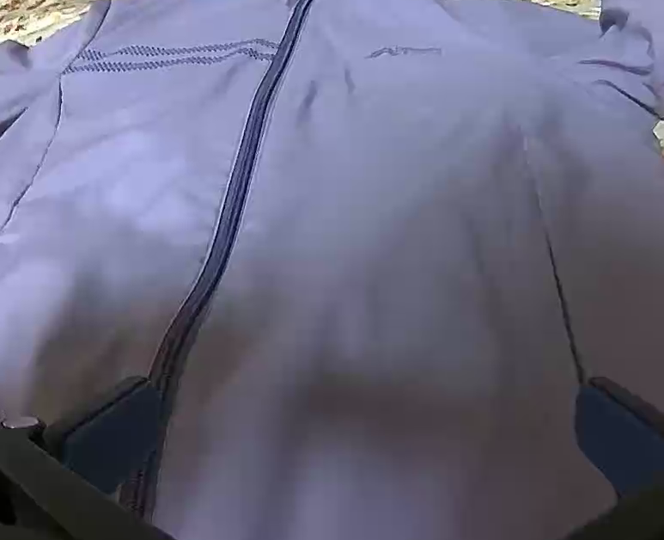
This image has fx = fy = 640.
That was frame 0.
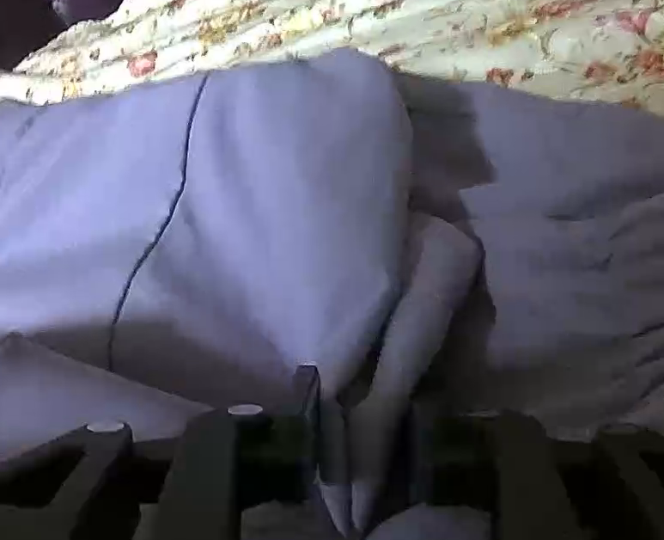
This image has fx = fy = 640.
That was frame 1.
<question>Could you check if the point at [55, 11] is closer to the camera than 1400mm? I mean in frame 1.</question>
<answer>Yes</answer>
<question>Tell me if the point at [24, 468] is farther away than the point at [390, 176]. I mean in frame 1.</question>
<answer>No</answer>
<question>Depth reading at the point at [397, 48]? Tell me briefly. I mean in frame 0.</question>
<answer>The camera is separated from the point at [397, 48] by 426mm.</answer>
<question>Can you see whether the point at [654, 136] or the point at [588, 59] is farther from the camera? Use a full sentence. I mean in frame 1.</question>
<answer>Of the pair the point at [654, 136] and the point at [588, 59], the one farther out is the point at [588, 59].</answer>
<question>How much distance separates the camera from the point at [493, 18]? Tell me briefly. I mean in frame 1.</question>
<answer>The point at [493, 18] sits 296mm from the camera.</answer>
